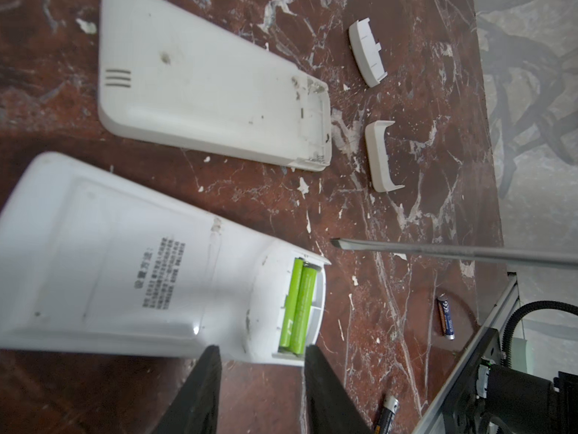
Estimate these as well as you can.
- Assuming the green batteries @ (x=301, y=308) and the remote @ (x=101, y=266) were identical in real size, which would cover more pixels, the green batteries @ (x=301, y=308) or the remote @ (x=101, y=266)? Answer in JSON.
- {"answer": "the remote"}
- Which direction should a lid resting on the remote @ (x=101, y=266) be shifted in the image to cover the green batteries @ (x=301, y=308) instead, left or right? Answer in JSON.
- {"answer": "right"}
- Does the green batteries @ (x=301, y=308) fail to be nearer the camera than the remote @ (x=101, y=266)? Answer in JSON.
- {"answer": "yes"}
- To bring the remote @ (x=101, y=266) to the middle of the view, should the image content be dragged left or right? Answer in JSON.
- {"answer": "right"}
